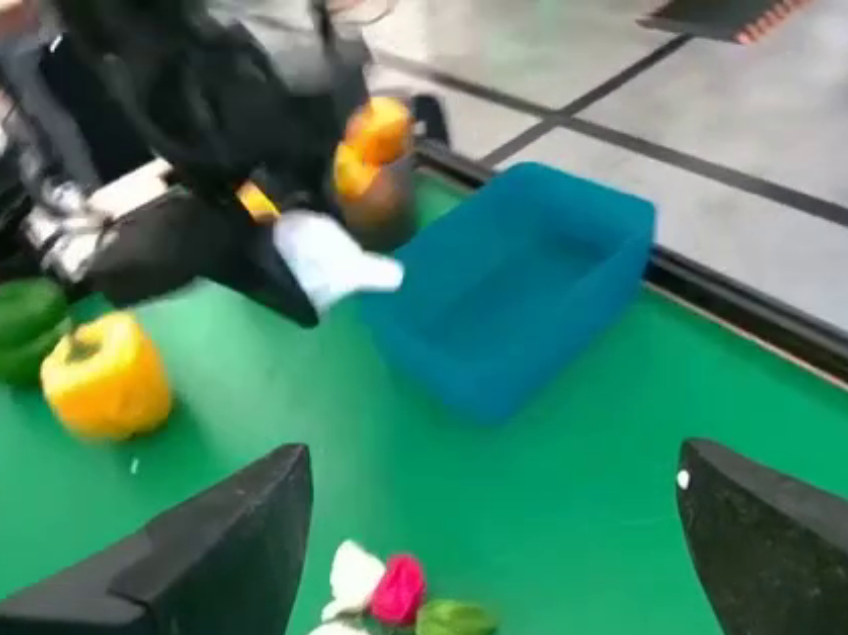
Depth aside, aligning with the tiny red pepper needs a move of 0.9 inches to the left and 6.7 inches down.
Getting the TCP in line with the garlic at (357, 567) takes 1.8 inches to the left and 6.6 inches down.
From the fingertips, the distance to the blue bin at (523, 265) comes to 16.6 inches.
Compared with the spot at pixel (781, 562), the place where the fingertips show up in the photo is higher.
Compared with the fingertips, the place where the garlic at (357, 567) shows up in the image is lower.
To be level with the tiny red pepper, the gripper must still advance 6.9 inches.
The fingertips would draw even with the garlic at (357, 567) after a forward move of 7.4 inches.
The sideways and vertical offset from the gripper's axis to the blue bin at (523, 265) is 2.6 inches to the right and 2.2 inches down.
